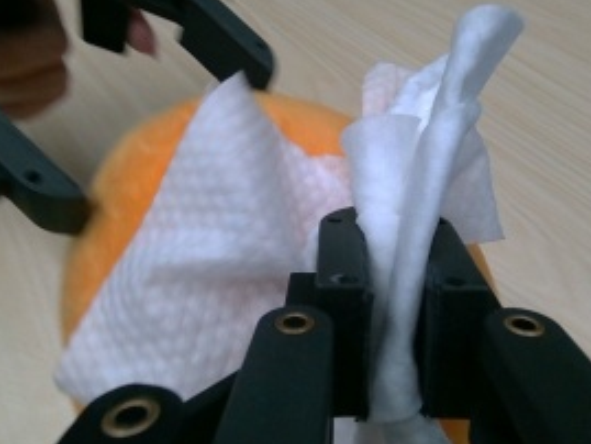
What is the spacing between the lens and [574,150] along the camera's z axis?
25.5cm

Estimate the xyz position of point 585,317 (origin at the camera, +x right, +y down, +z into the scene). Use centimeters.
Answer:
(12.4, 4.1, 19.5)

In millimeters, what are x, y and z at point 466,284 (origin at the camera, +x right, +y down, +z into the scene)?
(26, 10, 72)

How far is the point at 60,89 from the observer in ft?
0.674

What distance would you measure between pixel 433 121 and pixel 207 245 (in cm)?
5.0

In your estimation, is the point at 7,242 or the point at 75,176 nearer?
the point at 7,242

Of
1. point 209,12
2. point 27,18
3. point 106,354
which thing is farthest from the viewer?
point 27,18

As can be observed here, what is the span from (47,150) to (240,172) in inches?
9.25

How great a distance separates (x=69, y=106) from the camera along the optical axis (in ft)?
1.028

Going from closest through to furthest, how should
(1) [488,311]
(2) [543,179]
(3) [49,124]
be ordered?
(1) [488,311] < (2) [543,179] < (3) [49,124]

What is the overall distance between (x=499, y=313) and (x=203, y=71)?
297 millimetres

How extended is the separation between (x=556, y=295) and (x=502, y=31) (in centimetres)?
15.1

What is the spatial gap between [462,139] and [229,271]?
52 mm

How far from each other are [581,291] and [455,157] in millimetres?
155

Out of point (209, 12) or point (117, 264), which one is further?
point (209, 12)

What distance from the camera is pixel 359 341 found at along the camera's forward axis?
0.241ft

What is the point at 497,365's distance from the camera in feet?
0.199

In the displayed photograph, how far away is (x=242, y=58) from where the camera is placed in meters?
0.162

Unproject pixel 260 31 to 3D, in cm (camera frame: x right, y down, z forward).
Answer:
(-2.5, -14.0, 35.0)

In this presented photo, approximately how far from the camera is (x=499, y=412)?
6.3cm

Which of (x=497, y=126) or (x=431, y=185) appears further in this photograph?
(x=497, y=126)

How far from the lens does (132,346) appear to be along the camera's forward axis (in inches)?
3.79

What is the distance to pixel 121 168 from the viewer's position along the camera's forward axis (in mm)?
133
